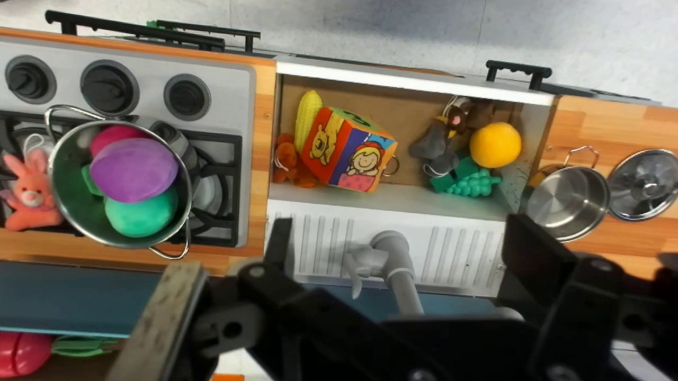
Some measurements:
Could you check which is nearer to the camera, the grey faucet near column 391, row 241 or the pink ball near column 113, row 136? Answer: The pink ball.
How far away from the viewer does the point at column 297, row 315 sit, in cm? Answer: 9.1 cm.
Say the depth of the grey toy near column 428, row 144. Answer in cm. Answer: 53.0 cm.
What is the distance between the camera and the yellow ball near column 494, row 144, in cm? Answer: 49.7 cm.
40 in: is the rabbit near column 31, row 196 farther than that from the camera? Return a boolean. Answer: False
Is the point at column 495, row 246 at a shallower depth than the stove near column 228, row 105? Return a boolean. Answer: False
